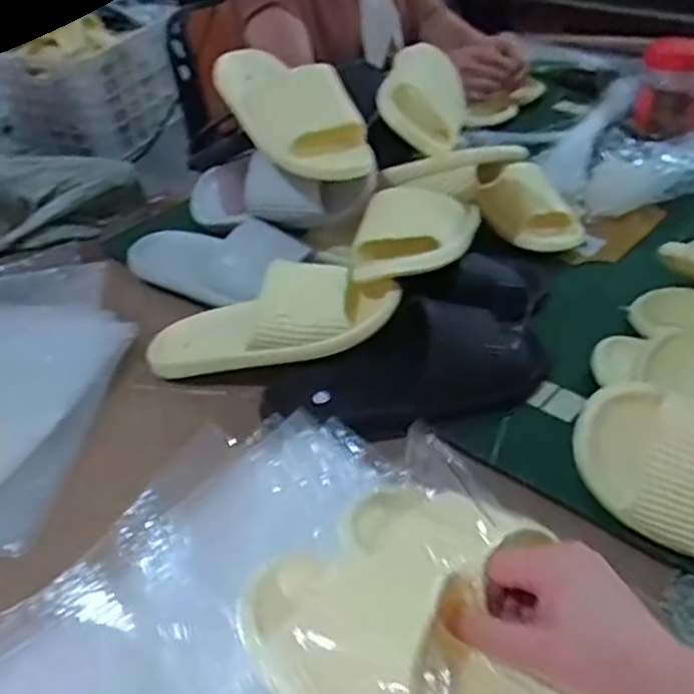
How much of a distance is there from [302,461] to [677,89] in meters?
0.849

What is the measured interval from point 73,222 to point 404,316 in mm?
555

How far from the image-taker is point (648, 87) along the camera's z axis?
1103 millimetres

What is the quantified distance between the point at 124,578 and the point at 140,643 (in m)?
0.046

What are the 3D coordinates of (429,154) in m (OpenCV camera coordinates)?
(0.093, -0.215, 0.814)

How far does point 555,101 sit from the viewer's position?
4.196 ft

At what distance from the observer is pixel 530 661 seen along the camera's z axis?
399 millimetres

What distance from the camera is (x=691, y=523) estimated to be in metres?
0.512

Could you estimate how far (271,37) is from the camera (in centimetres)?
120.5

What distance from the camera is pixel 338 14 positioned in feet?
4.153

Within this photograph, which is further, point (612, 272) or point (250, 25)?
point (250, 25)

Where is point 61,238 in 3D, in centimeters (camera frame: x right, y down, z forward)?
(-39.2, -15.0, 99.9)

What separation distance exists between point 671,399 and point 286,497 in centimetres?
29.1

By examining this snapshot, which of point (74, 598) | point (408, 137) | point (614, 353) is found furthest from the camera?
point (408, 137)

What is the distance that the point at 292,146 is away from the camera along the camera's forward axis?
0.765 meters

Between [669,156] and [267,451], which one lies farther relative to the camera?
[669,156]

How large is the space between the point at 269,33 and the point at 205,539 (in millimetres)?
936

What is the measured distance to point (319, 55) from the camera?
1285 millimetres

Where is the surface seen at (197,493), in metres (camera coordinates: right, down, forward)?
(-0.114, 0.112, 0.555)

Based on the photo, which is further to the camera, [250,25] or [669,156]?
[250,25]

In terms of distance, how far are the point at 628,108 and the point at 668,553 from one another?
0.809 metres

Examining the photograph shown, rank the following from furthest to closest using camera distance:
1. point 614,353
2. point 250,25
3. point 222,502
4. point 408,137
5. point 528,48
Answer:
point 528,48 → point 250,25 → point 408,137 → point 614,353 → point 222,502

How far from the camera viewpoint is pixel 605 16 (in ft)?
4.803
